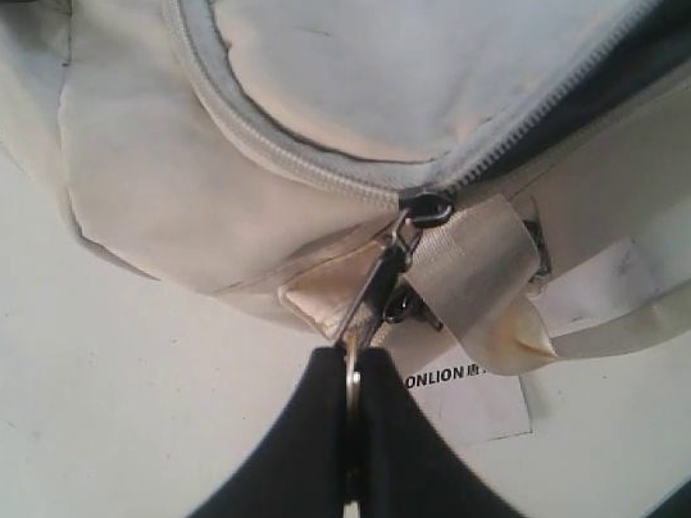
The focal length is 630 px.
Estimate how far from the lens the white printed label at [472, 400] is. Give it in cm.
Looks like 31.1 cm.

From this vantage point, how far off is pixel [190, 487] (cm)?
I'd estimate 33.1 cm.

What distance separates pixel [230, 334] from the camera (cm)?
I'd estimate 34.2 cm.

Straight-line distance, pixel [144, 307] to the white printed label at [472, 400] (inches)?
Around 7.2 in, point to point.

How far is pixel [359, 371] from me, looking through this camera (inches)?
Roughly 4.2 in.

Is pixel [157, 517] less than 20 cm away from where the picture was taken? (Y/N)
N.

